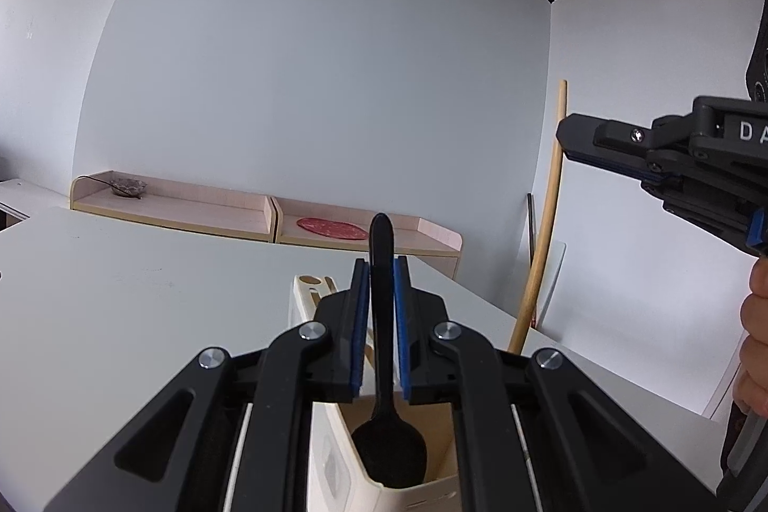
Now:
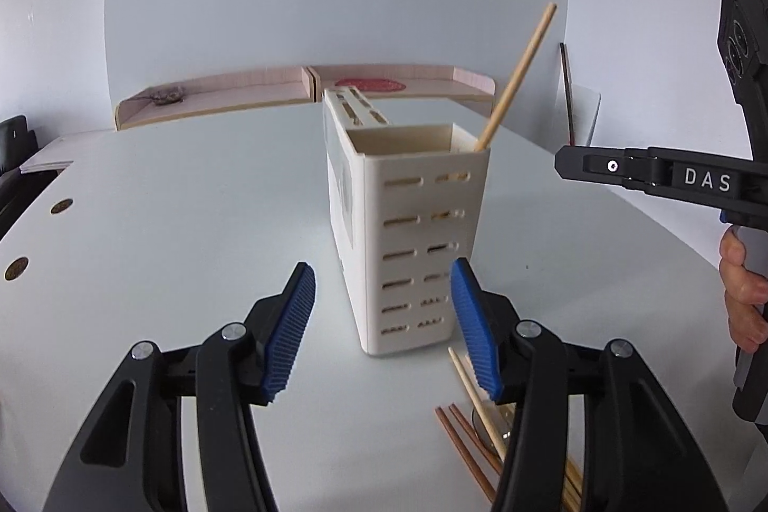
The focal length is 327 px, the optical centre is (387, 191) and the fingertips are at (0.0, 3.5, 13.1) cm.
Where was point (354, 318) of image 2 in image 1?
out of view
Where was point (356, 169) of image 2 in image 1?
[366, 494]
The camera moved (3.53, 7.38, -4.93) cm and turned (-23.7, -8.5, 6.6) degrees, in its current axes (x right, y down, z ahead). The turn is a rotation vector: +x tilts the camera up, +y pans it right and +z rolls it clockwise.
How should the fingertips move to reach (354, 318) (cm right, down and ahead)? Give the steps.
Match in image 1: out of view, so can't triangulate
Depth by eye: about 26.9 cm
Right of the camera: about -2.9 cm
Down from the camera: about 11.0 cm
Offset = (right, down, depth) - fingertips = (-2.9, 11.0, 26.9) - (0.0, 3.5, 13.1) = (-2.9, 7.5, 13.8) cm
Between the fingers? no
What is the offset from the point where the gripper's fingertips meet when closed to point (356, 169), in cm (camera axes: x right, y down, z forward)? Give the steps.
Match in image 1: (366, 494)
Lens distortion: too large to triangulate
Depth by eye: about 15.9 cm
Right of the camera = (x - centre x) * depth / focal length = (356 - 387) * 15.9 / 327 = -1.5 cm
Down from the camera = (y - centre y) * depth / focal length = (169 - 191) * 15.9 / 327 = -1.1 cm
Offset = (right, down, depth) - fingertips = (-1.5, -1.1, 15.9) - (0.0, 3.5, 13.1) = (-1.5, -4.6, 2.8) cm
Between the fingers? no
